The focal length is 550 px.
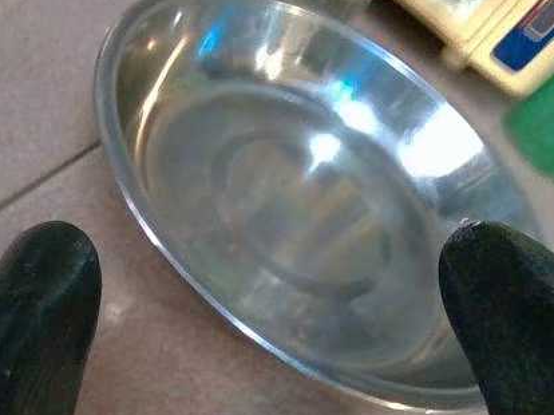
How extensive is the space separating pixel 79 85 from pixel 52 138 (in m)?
0.027

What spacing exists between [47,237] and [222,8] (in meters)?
0.133

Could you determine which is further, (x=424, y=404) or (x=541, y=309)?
(x=424, y=404)

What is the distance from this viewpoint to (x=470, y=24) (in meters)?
0.297

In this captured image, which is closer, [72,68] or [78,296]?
[78,296]

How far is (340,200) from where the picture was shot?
8.33 inches

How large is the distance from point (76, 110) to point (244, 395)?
0.104 meters

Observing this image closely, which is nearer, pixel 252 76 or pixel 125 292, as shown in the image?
pixel 125 292

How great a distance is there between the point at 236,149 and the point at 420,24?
201 millimetres

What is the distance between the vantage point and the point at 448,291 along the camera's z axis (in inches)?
3.90

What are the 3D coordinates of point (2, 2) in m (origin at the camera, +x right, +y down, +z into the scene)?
(-0.096, -0.072, 0.183)

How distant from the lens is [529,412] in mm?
76

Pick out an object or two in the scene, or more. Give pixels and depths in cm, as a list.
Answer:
- bowl (313, 189): 20.8 cm

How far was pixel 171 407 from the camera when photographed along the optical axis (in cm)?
12.9

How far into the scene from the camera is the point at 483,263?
0.090 metres

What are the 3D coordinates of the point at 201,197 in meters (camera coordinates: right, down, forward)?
(-0.025, -0.003, 0.176)

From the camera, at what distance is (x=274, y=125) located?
0.209 m

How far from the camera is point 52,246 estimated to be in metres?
0.084
